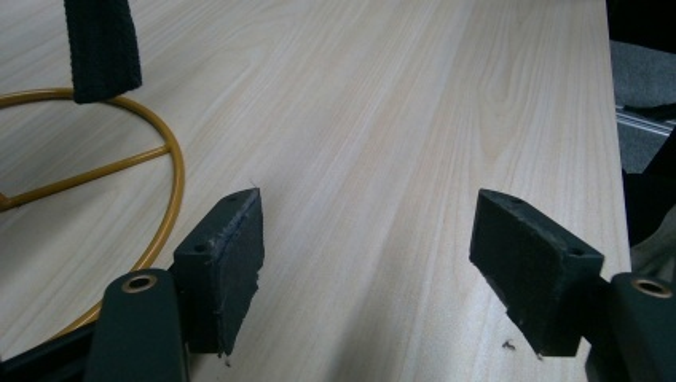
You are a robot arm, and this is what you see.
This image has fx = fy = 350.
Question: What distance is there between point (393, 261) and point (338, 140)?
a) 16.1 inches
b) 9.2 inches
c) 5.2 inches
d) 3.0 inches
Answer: d) 3.0 inches

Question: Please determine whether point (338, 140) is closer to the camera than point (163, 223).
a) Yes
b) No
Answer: b) No

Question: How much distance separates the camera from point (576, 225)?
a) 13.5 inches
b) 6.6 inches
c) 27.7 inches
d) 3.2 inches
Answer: b) 6.6 inches

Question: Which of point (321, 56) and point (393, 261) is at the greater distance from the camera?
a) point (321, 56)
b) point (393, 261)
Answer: a) point (321, 56)

